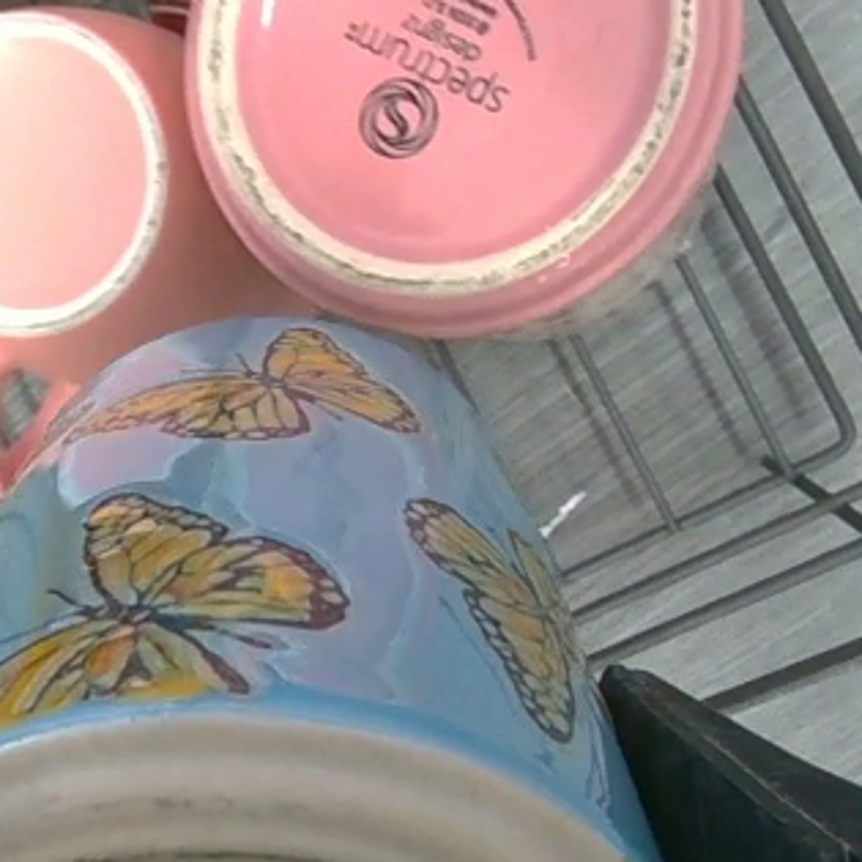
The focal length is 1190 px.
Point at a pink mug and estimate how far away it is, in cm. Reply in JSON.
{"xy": [461, 45], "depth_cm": 17.9}
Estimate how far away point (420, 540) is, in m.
0.11
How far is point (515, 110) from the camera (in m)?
0.18
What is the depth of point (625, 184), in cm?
17.1
